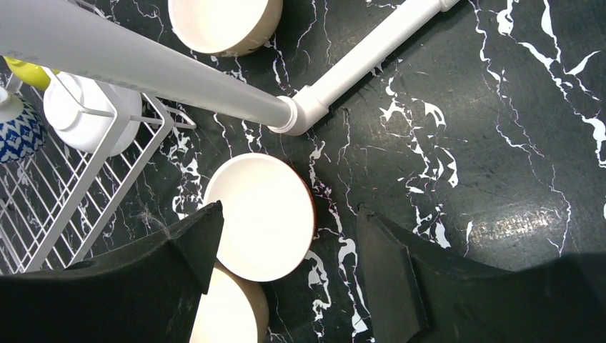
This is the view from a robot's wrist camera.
- can u tell if the orange-edged bowl at <260, 218> is left or right of gripper
- Left.
- Forward gap along the tool axis between gripper tips and the orange-edged bowl at <260, 218>? Roughly is fine. Write numbers in words.
- Three inches.
